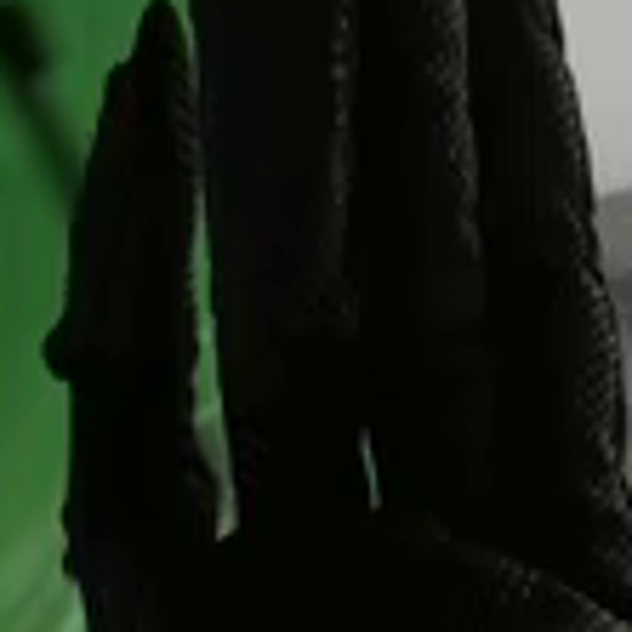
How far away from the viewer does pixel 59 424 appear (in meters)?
1.263

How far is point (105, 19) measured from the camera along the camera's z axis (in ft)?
3.896

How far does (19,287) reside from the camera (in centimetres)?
124.5

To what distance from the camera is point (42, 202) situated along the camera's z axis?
1256 mm

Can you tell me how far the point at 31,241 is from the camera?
1250mm

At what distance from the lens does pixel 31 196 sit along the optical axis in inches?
49.31
